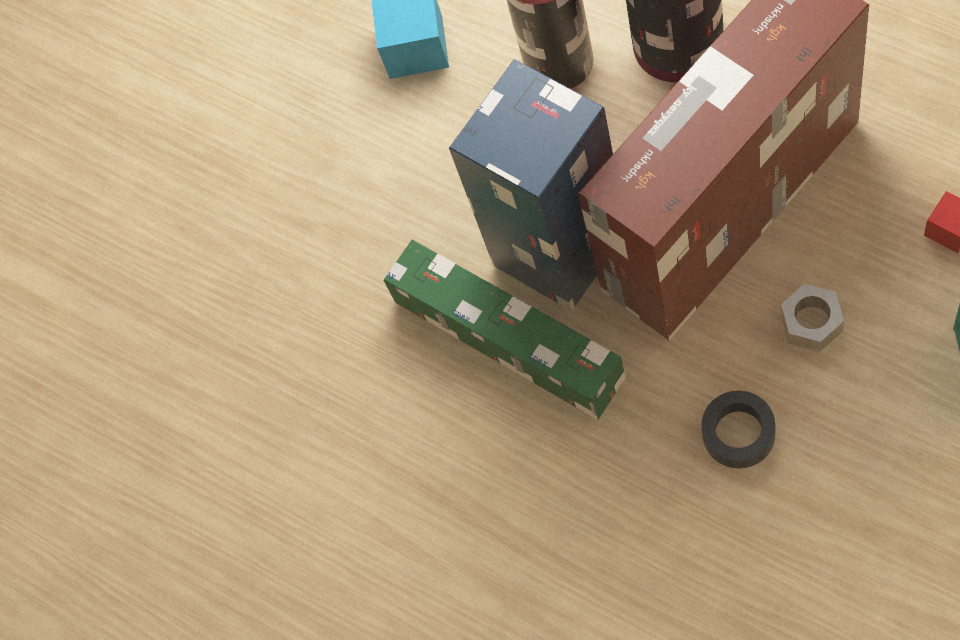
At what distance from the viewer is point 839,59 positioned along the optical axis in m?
1.153

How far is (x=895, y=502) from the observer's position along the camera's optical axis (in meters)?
1.177

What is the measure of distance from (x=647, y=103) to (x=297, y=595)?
0.445 meters

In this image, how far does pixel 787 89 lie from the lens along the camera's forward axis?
1118 millimetres

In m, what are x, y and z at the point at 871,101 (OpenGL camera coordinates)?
(0.287, 0.160, -1.287)

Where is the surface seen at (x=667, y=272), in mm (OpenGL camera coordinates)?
(122, 31, -1143)

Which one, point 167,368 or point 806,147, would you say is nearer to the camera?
point 806,147

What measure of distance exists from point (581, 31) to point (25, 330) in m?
0.474

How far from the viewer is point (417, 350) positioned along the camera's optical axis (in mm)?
1271

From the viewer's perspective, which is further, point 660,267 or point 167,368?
point 167,368

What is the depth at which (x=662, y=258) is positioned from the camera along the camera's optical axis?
1117 millimetres

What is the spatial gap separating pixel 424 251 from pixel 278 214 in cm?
14.2

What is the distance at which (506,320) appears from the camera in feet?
4.004

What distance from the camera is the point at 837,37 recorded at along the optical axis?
1.126 metres

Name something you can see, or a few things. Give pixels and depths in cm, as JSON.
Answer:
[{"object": "cube", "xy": [410, 36], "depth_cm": 131.3}]

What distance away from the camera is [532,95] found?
43.85 inches

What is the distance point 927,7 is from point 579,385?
15.77 inches

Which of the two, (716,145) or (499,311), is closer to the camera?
(716,145)
